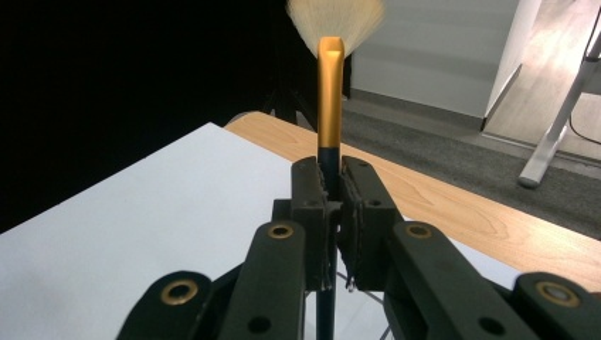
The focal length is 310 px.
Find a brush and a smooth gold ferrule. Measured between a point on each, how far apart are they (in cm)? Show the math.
Brush: at (335, 23), depth ≈ 9.0 cm
Smooth gold ferrule: at (330, 48), depth ≈ 8.9 cm
Offset in the image plane ≈ 0.8 cm
Depth offset = 9.0 - 8.9 = 0.1 cm
Straight-line distance = √(offset in the image plane² + depth offset²) = √(0.8² + 0.1²) = 0.8 cm
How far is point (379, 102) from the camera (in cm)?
178.0
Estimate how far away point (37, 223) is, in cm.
37.5
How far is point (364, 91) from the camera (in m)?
1.81
